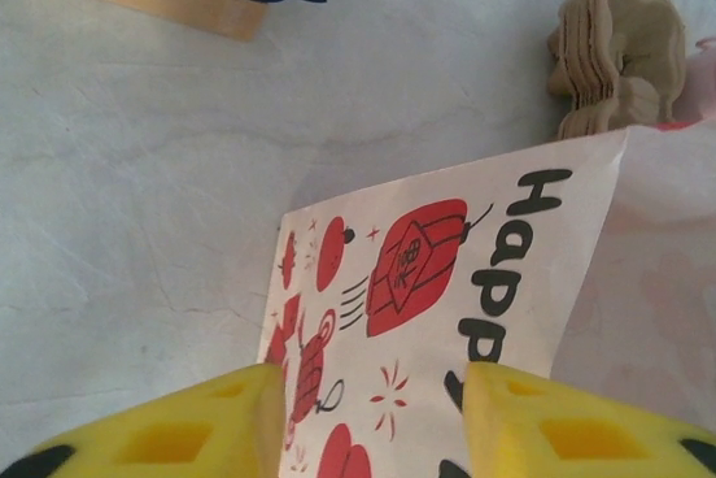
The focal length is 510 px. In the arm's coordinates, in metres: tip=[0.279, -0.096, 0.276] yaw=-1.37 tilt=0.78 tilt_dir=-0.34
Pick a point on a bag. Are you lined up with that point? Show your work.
Bag: at (394, 331)
Where the gripper would land if lowered vertically: (184, 322)
Gap right in the picture ≈ 0.035 m
Gap up in the picture ≈ 0.005 m
Picture right, in the arm's axes = (cos(yaw), sin(yaw)) = (cos(-1.37), sin(-1.37)) = (0.199, -0.980)
Picture up, in the arm's axes = (-sin(yaw), cos(yaw)) = (0.980, 0.199)
Move = gap right × picture right + gap up × picture up = 0.035 × (0.199, -0.980) + 0.005 × (0.980, 0.199) = (0.012, -0.033) m
New position = tip + move = (0.279, -0.096) + (0.012, -0.033) = (0.291, -0.129) m
Length of the move = √(0.012² + (-0.033)²) = 0.035 m
Lined up (within 0.02 m)? 0.035 ≥ 0.02, so no
